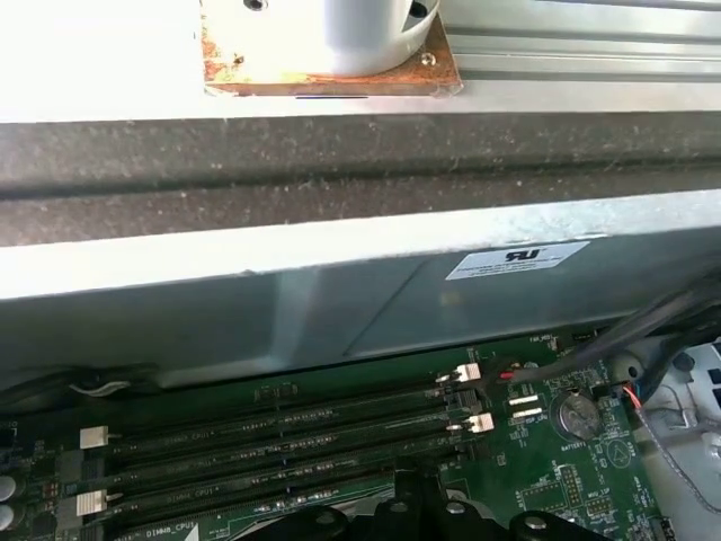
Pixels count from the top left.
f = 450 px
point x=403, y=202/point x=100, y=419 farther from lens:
Point x=100, y=419.
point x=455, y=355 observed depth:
20.6 cm.
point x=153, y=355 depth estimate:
14.5 cm.
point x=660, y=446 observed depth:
18.8 cm.
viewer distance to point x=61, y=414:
16.6 cm.
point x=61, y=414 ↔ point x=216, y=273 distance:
16.4 cm.
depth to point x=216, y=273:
4.6 cm.
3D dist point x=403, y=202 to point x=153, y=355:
12.2 cm.
